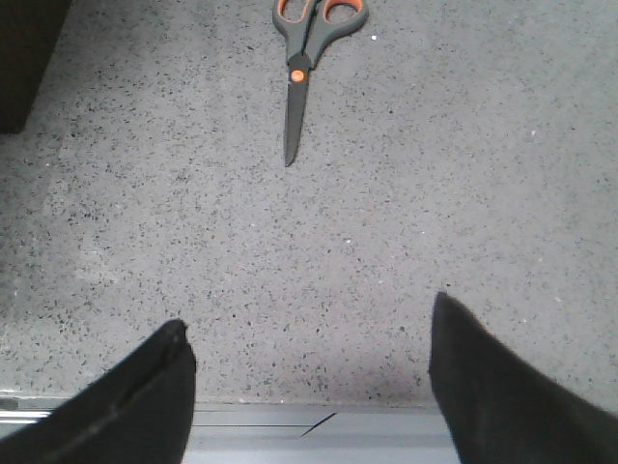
Input: Relative move from jaws to the scissors?
Output: The end effector reaches the scissors with its fingertips after moving 0.004m left, 0.077m up and 0.325m forward.
